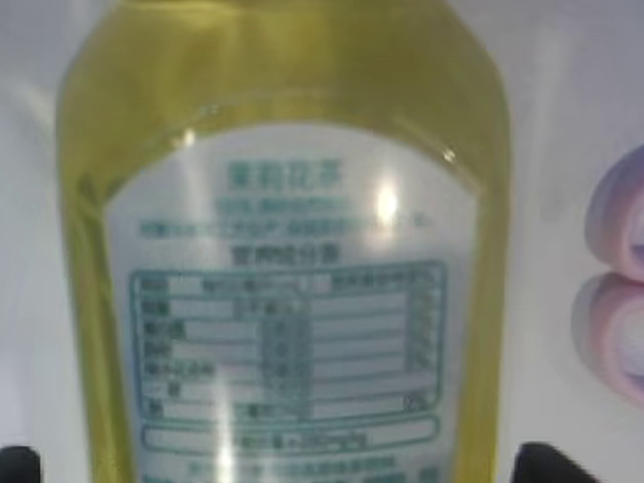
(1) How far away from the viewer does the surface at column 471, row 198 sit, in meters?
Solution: The depth is 0.103 m.
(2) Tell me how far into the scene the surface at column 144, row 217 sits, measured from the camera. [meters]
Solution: Around 0.098 m.
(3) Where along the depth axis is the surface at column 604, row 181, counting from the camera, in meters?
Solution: Maybe 0.167 m.
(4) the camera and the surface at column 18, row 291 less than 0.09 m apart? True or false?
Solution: False.
